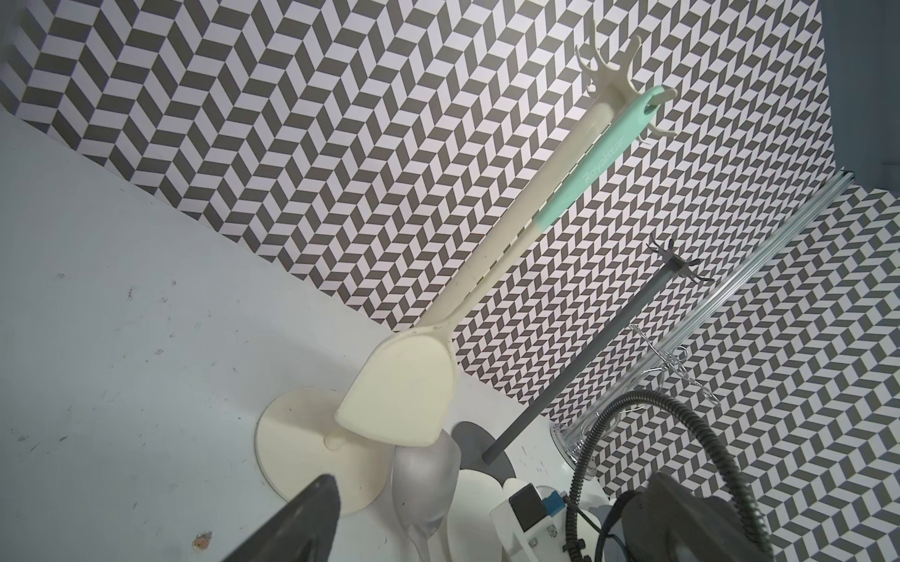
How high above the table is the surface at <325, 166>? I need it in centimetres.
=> 16.7
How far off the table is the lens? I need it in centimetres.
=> 28.2
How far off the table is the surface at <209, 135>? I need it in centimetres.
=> 10.7
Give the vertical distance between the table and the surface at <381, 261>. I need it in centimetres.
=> 9.7
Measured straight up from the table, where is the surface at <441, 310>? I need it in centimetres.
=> 19.7
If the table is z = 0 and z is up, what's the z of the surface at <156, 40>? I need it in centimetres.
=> 16.1
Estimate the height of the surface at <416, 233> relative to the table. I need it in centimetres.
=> 17.2
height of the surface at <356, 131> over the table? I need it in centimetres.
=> 23.3
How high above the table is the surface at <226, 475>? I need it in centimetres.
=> 0.0
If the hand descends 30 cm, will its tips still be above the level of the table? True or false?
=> false
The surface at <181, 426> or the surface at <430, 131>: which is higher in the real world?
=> surface at <430, 131>
